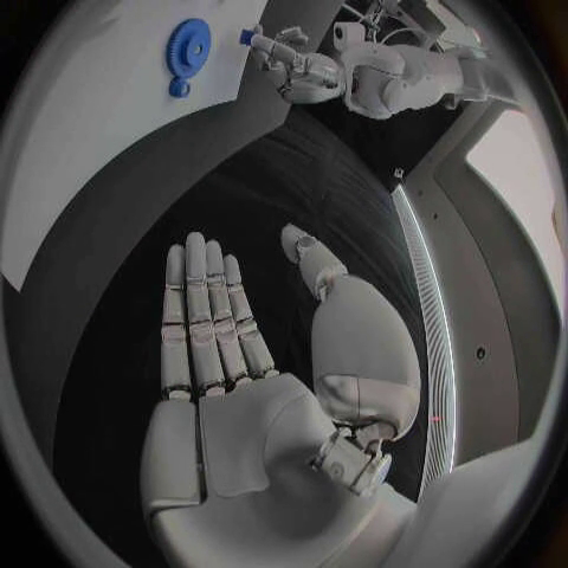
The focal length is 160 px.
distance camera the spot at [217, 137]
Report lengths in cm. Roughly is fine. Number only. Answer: 27
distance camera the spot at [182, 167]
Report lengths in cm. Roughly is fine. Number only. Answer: 23
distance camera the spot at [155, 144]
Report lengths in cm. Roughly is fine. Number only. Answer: 14
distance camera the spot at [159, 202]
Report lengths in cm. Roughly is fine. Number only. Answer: 21
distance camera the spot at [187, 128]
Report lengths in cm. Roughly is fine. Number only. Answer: 18
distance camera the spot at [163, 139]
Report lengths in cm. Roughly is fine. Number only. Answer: 15
